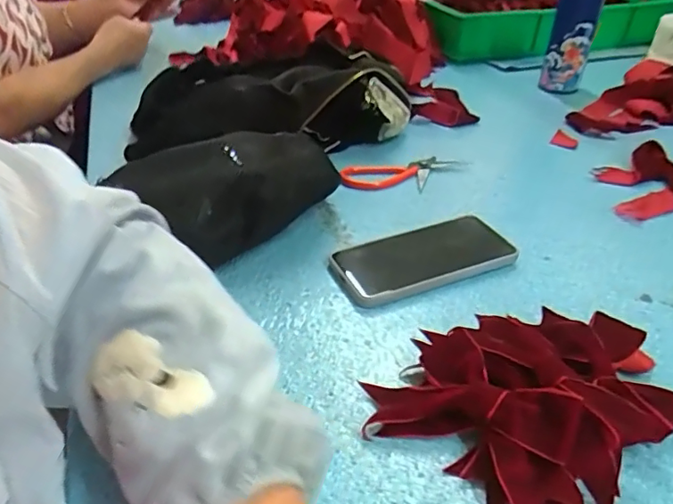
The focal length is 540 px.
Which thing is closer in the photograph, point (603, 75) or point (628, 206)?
point (628, 206)

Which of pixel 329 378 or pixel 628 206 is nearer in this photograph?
pixel 329 378

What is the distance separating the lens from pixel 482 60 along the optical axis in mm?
995

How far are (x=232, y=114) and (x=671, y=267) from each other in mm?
482

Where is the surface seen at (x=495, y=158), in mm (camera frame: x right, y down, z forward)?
(199, -116, 688)

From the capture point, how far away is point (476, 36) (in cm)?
95.3

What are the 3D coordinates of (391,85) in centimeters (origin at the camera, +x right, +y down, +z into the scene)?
(6.8, -20.3, 68.3)

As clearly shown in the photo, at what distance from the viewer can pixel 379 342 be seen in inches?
16.37

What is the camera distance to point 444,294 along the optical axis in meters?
0.46

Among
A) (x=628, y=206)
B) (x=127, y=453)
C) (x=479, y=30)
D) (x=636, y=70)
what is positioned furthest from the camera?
(x=479, y=30)

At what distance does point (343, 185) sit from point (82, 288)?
1.233 feet

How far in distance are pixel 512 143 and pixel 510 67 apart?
1.021ft

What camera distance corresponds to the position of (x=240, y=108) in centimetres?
63.9

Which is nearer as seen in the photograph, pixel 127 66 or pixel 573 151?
pixel 573 151

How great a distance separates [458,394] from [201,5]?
3.549ft

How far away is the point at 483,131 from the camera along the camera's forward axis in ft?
2.51

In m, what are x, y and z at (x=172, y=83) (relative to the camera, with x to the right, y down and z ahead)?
(-0.202, -0.206, 0.682)

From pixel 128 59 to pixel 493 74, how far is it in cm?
61.4

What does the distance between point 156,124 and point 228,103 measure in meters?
0.09

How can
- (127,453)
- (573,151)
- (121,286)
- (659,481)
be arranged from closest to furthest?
(127,453)
(121,286)
(659,481)
(573,151)

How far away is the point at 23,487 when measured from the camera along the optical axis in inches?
11.07

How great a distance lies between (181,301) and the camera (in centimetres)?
28.9

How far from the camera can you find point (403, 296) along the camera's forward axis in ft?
1.49
